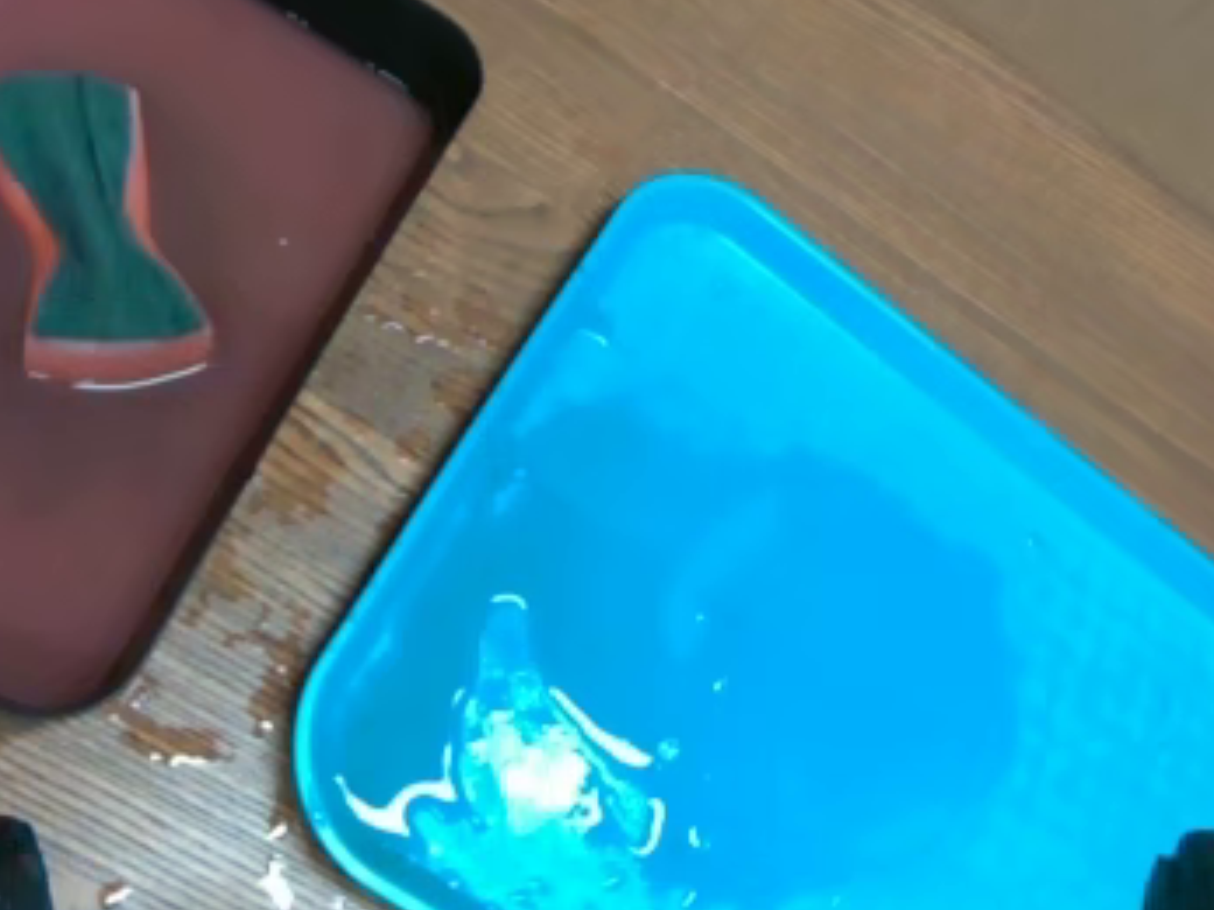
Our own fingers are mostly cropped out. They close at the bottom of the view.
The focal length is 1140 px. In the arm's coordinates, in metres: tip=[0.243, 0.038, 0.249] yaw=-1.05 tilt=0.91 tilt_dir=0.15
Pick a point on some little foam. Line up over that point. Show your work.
Little foam: at (526, 764)
Going straight down, the gripper lands at: (200, 902)
Gap right in the picture: about 0.094 m
Gap up in the picture: about 0.044 m
Picture right, in the arm's axes = (cos(yaw), sin(yaw)) = (cos(-1.05), sin(-1.05)) = (0.498, -0.867)
Picture up, in the arm's axes = (-sin(yaw), cos(yaw)) = (0.867, 0.498)
Move = gap right * picture right + gap up * picture up = 0.094 * (0.498, -0.867) + 0.044 * (0.867, 0.498) = (0.085, -0.060) m
New position = tip + move = (0.243, 0.038) + (0.085, -0.060) = (0.328, -0.022) m
Length of the move = sqrt(0.085^2 + (-0.060)^2) = 0.104 m
Lined up before the move (within 0.02 m)? 0.104 >= 0.02, so no
